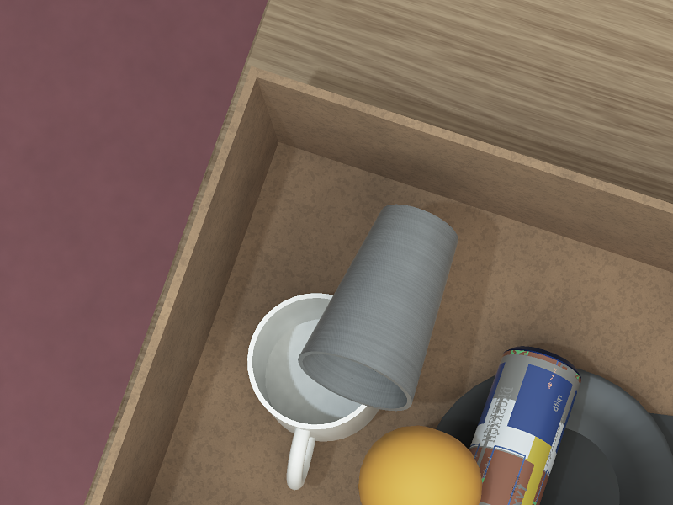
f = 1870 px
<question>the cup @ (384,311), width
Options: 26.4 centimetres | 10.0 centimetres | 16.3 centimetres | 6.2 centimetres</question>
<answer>6.2 centimetres</answer>
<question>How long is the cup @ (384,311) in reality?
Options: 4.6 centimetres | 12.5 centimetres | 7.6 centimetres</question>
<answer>12.5 centimetres</answer>
